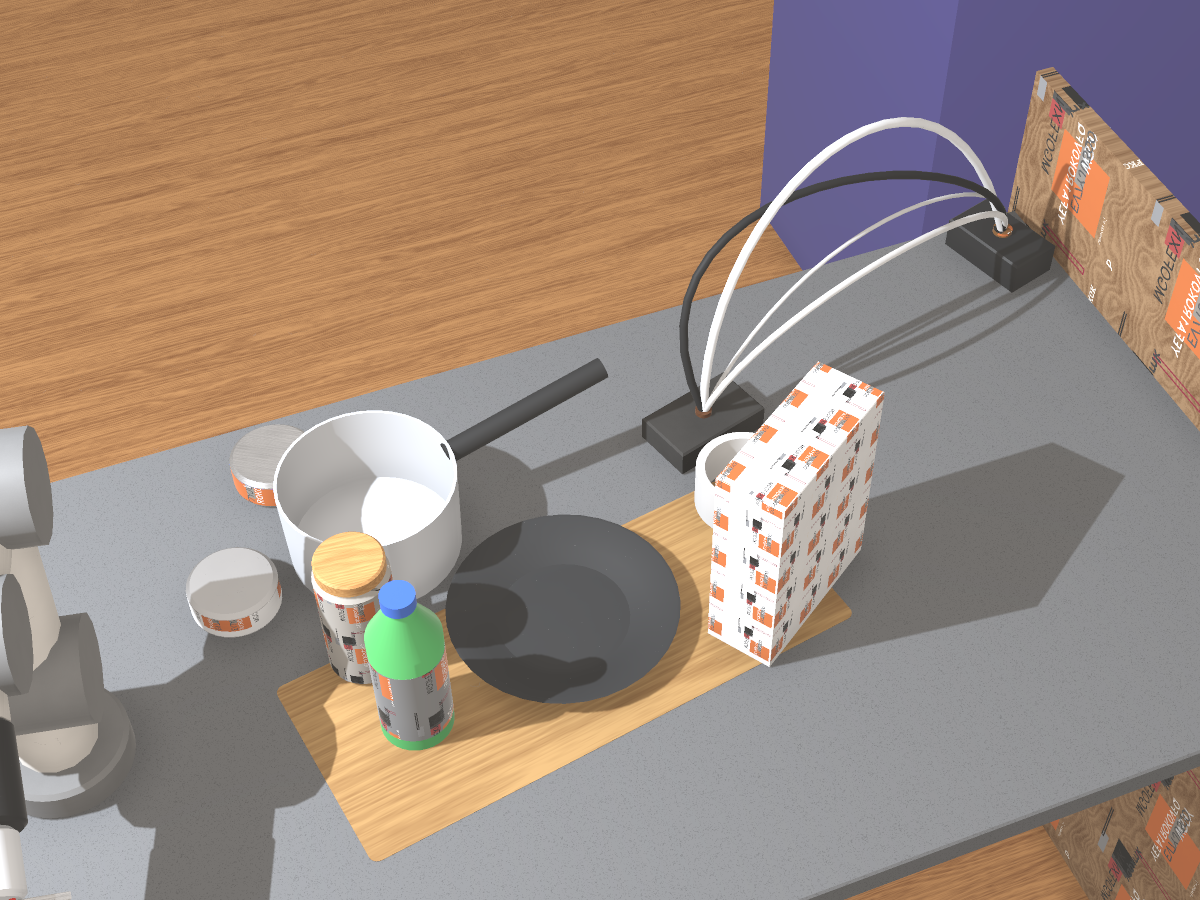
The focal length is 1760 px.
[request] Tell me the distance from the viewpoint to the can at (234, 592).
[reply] 1.62 m
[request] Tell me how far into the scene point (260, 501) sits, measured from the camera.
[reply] 1.73 m
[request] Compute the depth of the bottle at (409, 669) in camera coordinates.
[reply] 1.45 m
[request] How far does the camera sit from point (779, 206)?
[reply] 1.64 m
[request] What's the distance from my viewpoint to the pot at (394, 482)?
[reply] 1.75 m
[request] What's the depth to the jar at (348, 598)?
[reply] 1.50 m
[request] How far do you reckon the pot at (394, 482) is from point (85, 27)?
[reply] 2.34 m
